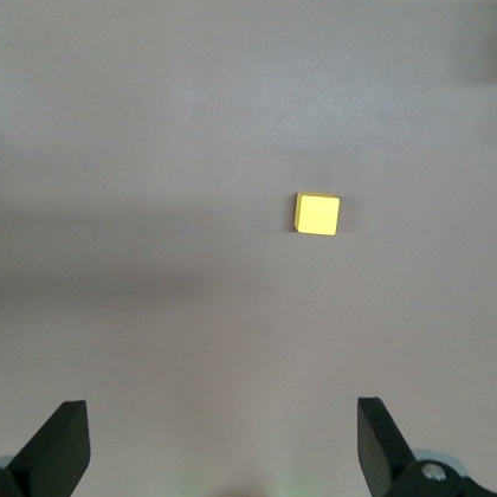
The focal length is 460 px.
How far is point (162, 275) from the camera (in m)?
0.669
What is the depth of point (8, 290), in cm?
67.1
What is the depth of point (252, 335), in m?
0.691
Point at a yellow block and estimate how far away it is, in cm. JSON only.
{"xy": [317, 210], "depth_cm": 60.1}
